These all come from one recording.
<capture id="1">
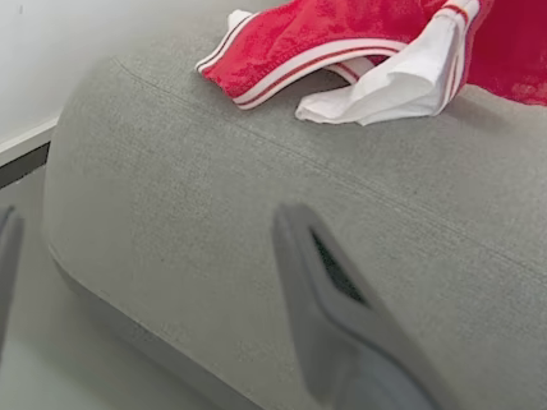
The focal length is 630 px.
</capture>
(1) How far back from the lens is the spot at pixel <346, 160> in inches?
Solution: 18.6
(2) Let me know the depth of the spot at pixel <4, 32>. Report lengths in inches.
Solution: 26.9
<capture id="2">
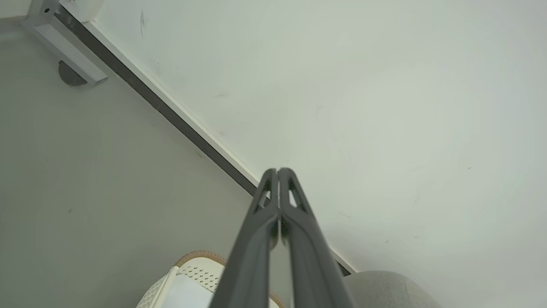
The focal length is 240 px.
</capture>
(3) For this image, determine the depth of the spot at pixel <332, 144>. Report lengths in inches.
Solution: 27.8
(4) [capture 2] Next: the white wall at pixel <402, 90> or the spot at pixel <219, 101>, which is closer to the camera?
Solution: white wall at pixel <402, 90>
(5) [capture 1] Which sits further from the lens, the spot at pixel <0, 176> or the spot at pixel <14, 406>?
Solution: spot at pixel <0, 176>
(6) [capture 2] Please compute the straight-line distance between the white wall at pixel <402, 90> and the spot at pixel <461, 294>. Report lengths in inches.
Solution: 36.7
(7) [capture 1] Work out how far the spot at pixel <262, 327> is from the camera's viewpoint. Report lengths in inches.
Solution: 19.9
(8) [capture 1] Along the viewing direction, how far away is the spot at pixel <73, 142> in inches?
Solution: 21.1
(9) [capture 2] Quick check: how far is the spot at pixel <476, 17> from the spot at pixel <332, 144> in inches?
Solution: 16.7
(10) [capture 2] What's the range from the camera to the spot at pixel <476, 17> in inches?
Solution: 19.7
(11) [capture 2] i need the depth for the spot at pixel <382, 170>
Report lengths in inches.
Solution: 28.5
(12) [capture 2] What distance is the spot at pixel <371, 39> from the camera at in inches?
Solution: 21.8
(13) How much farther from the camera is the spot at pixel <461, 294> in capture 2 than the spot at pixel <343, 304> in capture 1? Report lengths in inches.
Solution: 34.0
